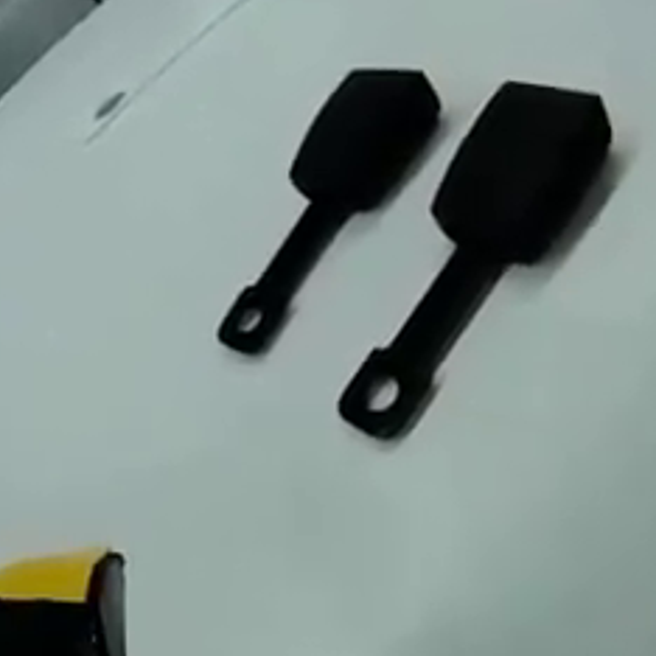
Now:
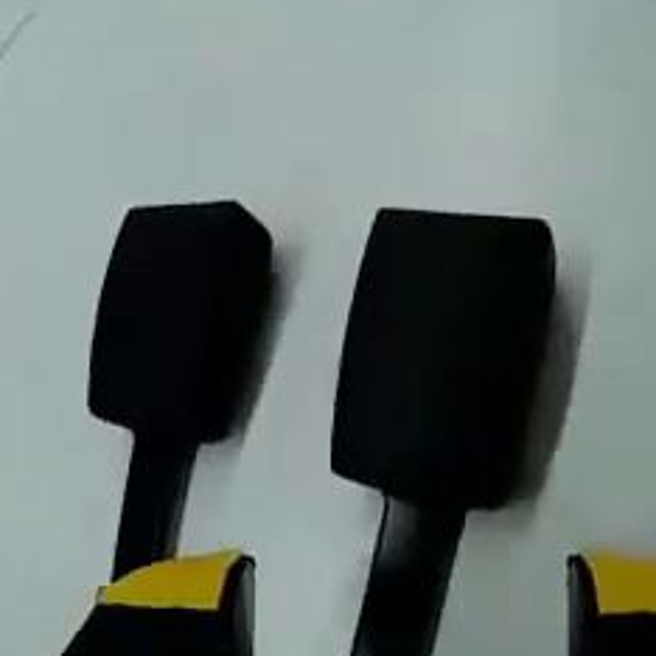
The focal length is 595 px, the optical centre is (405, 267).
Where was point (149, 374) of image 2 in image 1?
[334, 163]
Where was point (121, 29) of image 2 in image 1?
out of view
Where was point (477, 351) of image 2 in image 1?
[536, 150]
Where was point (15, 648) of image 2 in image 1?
[154, 337]
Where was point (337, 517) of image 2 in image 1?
[426, 259]
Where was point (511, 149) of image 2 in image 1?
[611, 79]
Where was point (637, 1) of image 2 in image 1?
out of view
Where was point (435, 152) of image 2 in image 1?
[562, 74]
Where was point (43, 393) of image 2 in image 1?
[252, 180]
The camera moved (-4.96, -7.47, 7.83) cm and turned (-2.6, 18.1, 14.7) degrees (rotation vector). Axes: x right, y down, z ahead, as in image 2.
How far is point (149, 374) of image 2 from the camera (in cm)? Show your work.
Same point in image 1: (334, 163)
Lens distortion: too large to triangulate
Depth ≈ 16.0 cm
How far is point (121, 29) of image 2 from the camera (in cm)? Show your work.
Same point in image 1: out of view, so can't triangulate
Depth ≈ 30.8 cm
